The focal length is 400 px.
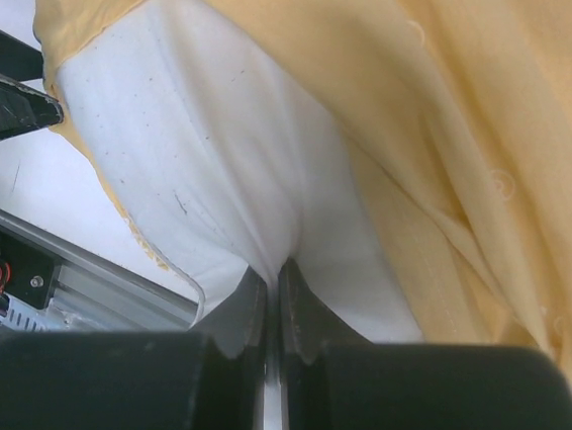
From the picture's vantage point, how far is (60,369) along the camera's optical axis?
0.103ft

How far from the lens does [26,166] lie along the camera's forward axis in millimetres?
443

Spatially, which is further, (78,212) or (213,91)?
(78,212)

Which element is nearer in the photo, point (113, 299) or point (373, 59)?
point (373, 59)

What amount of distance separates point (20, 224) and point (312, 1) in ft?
1.470

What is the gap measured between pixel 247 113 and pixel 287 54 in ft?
0.095

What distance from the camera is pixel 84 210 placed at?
0.432m

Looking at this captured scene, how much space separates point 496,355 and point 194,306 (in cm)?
40.5

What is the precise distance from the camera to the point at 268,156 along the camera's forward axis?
15.3 centimetres

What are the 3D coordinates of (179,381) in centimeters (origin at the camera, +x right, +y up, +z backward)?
(-0.9, -1.4, -3.1)

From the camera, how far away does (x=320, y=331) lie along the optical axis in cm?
8.0

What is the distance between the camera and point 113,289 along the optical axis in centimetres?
43.4

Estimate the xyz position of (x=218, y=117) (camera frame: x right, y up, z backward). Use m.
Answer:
(-0.026, 0.038, -0.154)

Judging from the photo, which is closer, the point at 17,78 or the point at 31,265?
the point at 17,78

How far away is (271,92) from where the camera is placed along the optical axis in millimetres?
157

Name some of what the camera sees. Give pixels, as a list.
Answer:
- yellow pillowcase [458, 126]

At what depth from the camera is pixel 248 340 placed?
72 millimetres
